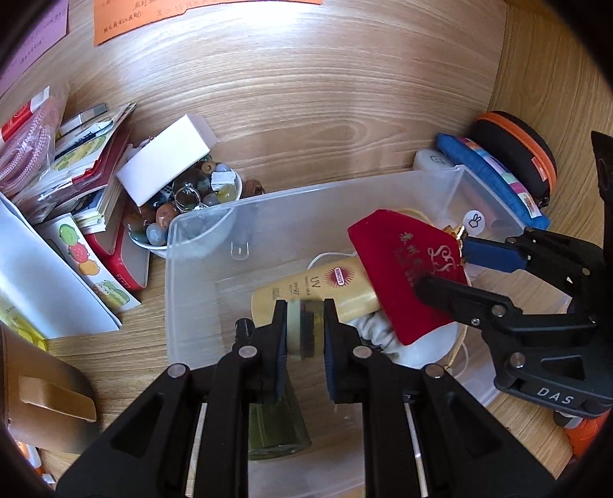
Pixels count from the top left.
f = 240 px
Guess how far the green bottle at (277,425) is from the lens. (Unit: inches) That's 3.3 in.
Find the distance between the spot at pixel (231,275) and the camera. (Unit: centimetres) I'd estimate 18.9 cm.
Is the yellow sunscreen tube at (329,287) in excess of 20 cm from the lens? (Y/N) N
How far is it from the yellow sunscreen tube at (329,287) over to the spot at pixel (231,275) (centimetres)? Close to 9.2 cm.
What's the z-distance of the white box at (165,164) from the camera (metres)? Close to 0.134 m.
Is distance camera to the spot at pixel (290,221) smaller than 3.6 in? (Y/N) N
